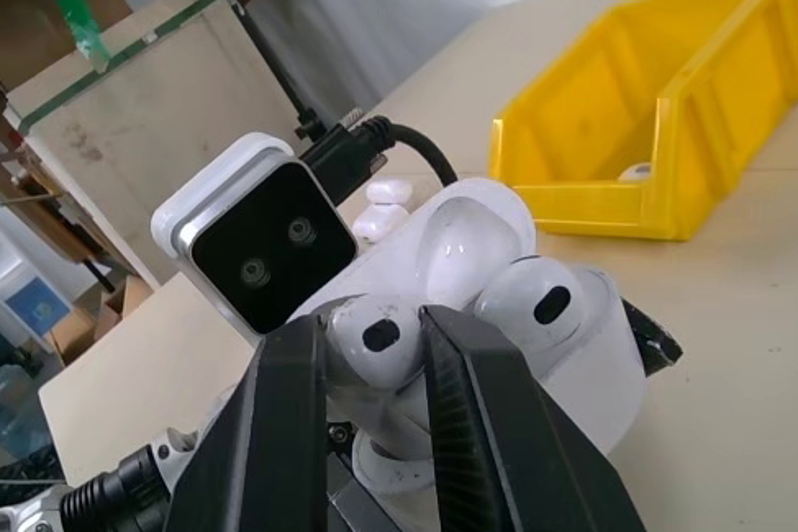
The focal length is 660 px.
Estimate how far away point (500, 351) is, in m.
0.079
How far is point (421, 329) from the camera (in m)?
0.100
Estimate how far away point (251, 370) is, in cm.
7.8
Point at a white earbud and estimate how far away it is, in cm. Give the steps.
Location: (533, 302)
Edge pixels: (502, 272), (569, 338)
Apparent span = sqrt((569 - 502)**2 + (338 - 272)**2) = 94 px
Real span ~ 1.8 cm
Distance = focal length * real span / apparent span = 660 * 1.8 / 94 = 12.6 cm
